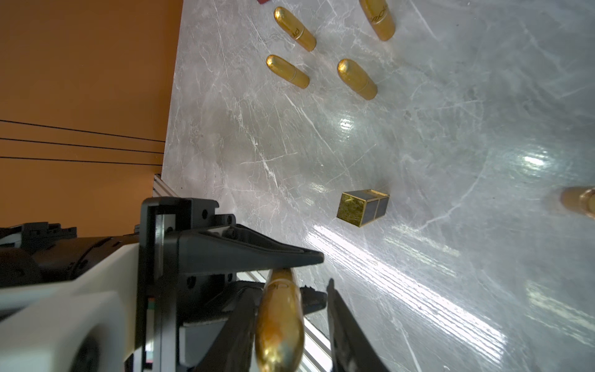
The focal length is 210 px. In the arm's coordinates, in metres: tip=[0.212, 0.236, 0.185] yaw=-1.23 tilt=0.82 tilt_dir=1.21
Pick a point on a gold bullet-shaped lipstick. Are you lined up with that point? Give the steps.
Gold bullet-shaped lipstick: pixel (279, 321)
Spot straight below the gripper: (292, 300)
Gap right in the image ≈ 0.008 m (measured parallel to the ground, though from here the point appears left of the landing spot)
Gap up in the image ≈ 0.002 m
Image right, in the arm's axes = (cos(yaw), sin(yaw)) = (cos(-1.23), sin(-1.23)) = (0.334, -0.942)
Image up, in the arm's axes = (-sin(yaw), cos(yaw)) = (0.942, 0.334)
Move = gap right × image right + gap up × image up = 0.008 × (0.334, -0.942) + 0.002 × (0.942, 0.334) = (0.005, -0.007) m
Goal = tip + move = (0.212, 0.236) + (0.005, -0.007) = (0.217, 0.229) m
Length of the move = √(0.005² + (-0.007)²) = 0.009 m
Lined up (within 0.02 m)? 0.009 < 0.02, so yes
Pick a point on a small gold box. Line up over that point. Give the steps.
Small gold box: pixel (362, 208)
Spot straight below the gripper: (292, 300)
Gap right in the image ≈ -0.004 m
Gap up in the image ≈ 0.032 m
Image right, in the arm's axes = (cos(yaw), sin(yaw)) = (cos(-1.23), sin(-1.23)) = (0.334, -0.942)
Image up, in the arm's axes = (-sin(yaw), cos(yaw)) = (0.942, 0.334)
Move = gap right × image right + gap up × image up = -0.004 × (0.334, -0.942) + 0.032 × (0.942, 0.334) = (0.029, 0.014) m
Goal = tip + move = (0.212, 0.236) + (0.029, 0.014) = (0.241, 0.250) m
Length of the move = √(0.029² + 0.014²) = 0.032 m
Lined up before the move (within 0.02 m)? 0.032 ≥ 0.02, so no
